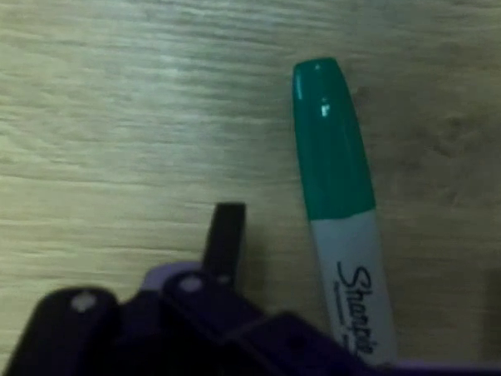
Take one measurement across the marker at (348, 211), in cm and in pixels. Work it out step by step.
Physical size ≈ 2.2 cm
Opposite edges: (309, 219), (375, 206)
Size in the image = √((375 - 309)² + (219 - 206)²) = 67 px
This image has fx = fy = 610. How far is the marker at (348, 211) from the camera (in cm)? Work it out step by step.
Distance from the camera = focal length · physical size / size in the image = 610 · 2.2 / 67 = 20.0 cm
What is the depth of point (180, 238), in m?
0.207
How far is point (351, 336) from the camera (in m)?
0.198
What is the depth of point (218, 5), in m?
0.207
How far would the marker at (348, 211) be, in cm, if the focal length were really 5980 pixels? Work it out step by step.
Distance from the camera = focal length · physical size / size in the image = 5980 · 2.2 / 67 = 196.4 cm
